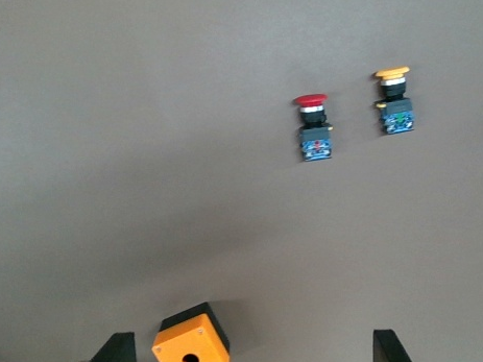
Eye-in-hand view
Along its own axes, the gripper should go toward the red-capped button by 0.051m to the right and 0.129m up.
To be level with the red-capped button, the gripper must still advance 0.326m.
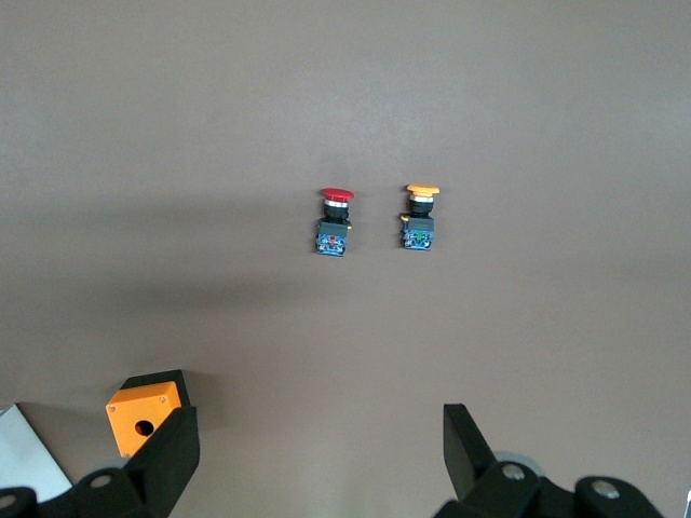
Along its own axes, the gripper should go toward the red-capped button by 0.002m to the right and 0.098m up.
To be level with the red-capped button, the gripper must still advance 0.333m.
